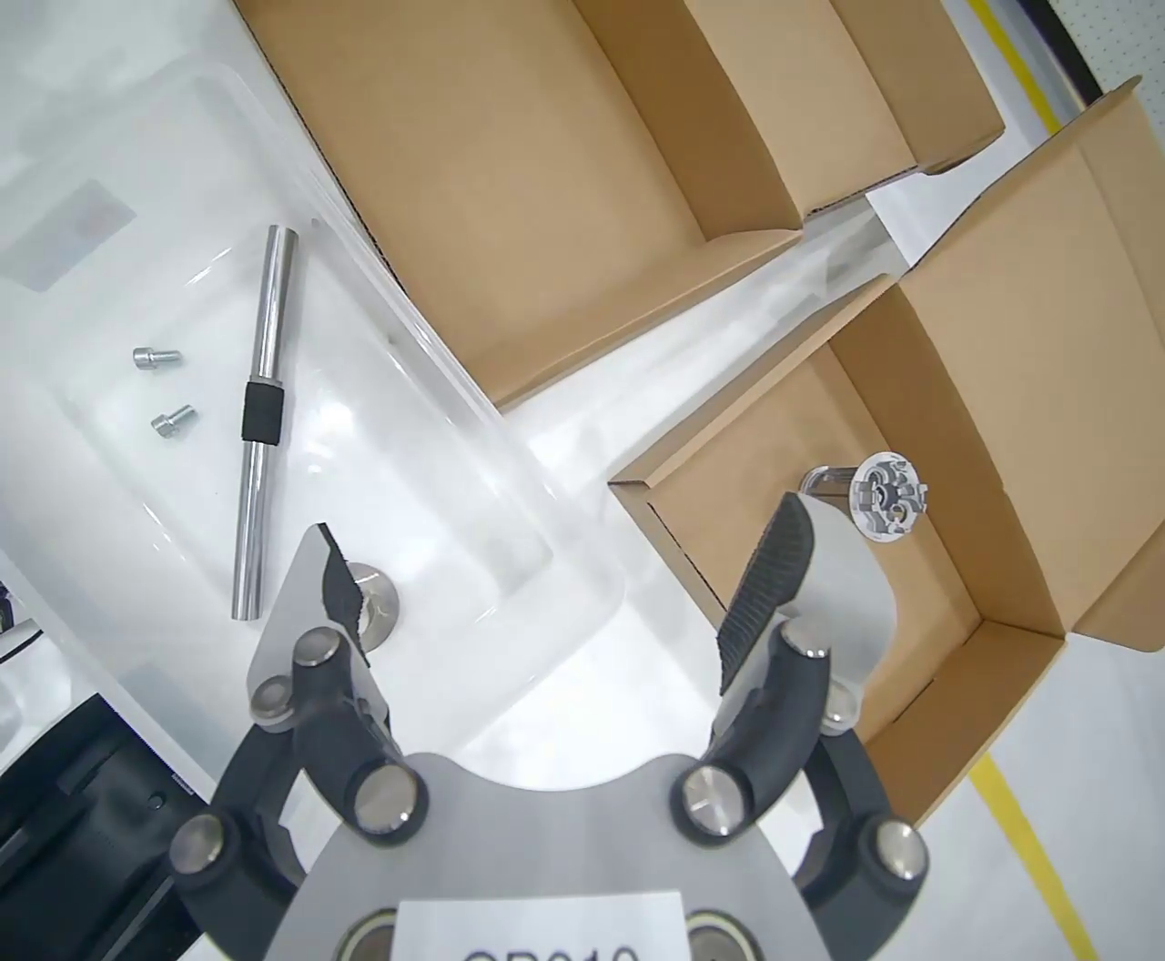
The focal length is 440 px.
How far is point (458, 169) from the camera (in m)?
0.28
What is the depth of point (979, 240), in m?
0.28
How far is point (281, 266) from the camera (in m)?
0.25
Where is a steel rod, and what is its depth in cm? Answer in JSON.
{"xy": [257, 429], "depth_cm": 24.5}
